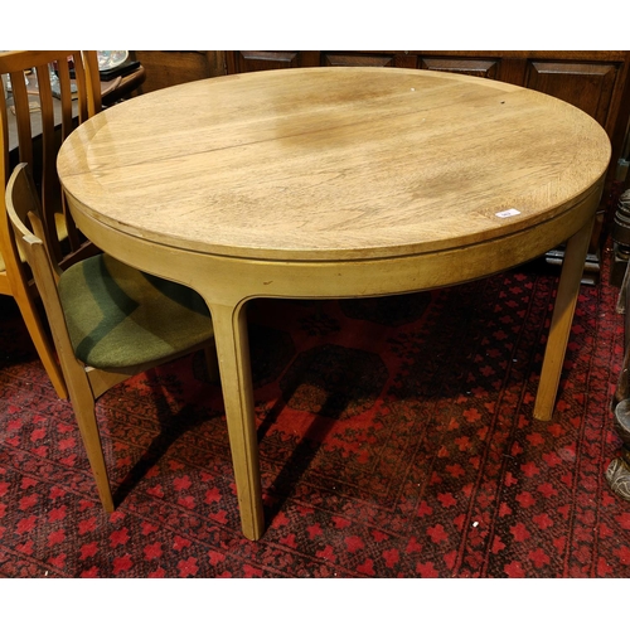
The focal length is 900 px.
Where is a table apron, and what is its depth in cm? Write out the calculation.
Pixel: (333, 272)
Opposite edges: (98, 246), (590, 219)
Size in the image = √((590 - 98)² + (246 - 219)²) = 493 px
Actual size ≈ 100.2 cm
Distance from the camera = focal length · actual size / size in the image = 900 · 100.2 / 493 = 182.9 cm
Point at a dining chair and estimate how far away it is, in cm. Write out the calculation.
Pixel: (103, 320)
Opposite edges: (18, 166), (111, 509)
Size in the image = √((111 - 18)² + (509 - 166)²) = 355 px
Actual size ≈ 85.4 cm
Distance from the camera = focal length · actual size / size in the image = 900 · 85.4 / 355 = 216.5 cm
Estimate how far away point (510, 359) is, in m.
2.827
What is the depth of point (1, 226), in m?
2.348
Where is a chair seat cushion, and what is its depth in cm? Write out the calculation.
Pixel: (129, 314)
Opposite edges: (61, 299), (212, 332)
Size in the image = √((212 - 61)² + (332 - 299)²) = 155 px
Actual size ≈ 38.2 cm
Distance from the camera = focal length · actual size / size in the image = 900 · 38.2 / 155 = 221.8 cm
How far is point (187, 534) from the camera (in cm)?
225.8
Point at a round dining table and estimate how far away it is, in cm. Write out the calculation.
Pixel: (337, 199)
Opposite edges: (72, 211), (601, 188)
Size in the image = √((601 - 72)² + (211 - 188)²) = 529 px
Actual size ≈ 118.9 cm
Distance from the camera = focal length · actual size / size in the image = 900 · 118.9 / 529 = 202.3 cm
